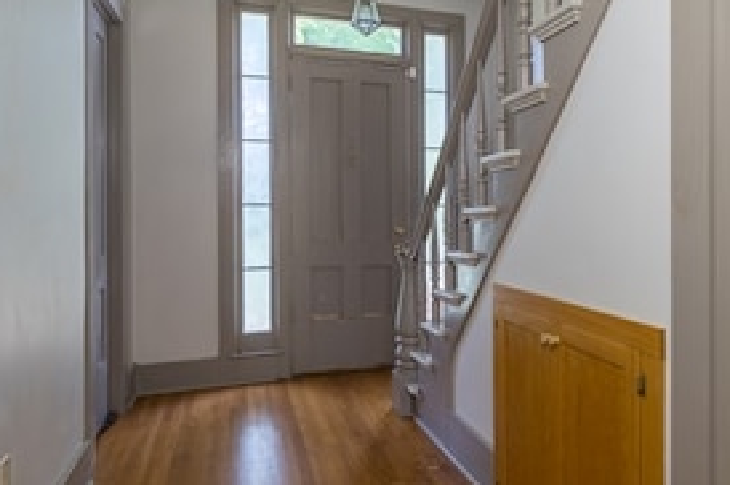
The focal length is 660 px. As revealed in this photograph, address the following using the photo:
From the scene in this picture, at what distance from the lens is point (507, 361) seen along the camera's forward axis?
88.8 inches

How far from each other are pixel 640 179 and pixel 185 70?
11.1ft

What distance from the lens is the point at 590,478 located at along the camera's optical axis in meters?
1.73

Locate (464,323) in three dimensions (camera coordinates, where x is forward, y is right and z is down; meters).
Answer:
(2.76, 0.45, 0.34)

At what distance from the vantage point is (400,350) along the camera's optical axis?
3.61 metres

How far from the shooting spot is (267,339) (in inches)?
177

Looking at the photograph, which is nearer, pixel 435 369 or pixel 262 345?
pixel 435 369

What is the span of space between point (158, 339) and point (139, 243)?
1.88ft

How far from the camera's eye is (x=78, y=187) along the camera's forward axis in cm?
273

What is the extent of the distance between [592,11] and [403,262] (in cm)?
215

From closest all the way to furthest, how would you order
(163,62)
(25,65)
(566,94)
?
(566,94) < (25,65) < (163,62)

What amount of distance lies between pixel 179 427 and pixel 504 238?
2175 millimetres

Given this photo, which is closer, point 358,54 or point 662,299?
point 662,299

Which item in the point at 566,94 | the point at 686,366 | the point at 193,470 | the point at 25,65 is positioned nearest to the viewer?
the point at 686,366

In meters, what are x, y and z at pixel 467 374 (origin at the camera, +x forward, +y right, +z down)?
(2.79, 0.46, 0.55)

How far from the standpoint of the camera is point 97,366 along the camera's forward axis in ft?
11.6

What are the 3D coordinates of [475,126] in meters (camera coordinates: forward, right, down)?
(2.66, 0.48, -0.48)

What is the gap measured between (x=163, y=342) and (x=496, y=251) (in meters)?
2.57

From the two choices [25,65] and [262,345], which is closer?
[25,65]

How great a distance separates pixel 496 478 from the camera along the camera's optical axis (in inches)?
94.6

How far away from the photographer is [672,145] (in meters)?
1.33

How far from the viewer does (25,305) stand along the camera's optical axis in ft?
7.08

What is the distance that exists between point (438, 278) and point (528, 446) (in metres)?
1.22
